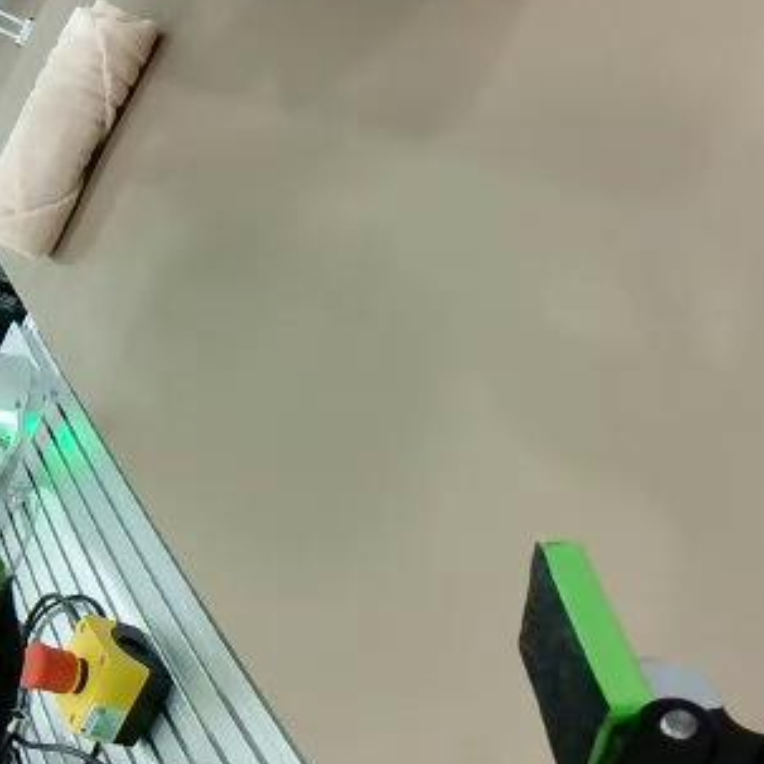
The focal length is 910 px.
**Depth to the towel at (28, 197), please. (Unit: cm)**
About 71.0 cm from the camera.

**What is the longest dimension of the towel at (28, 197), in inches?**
8.4 in.

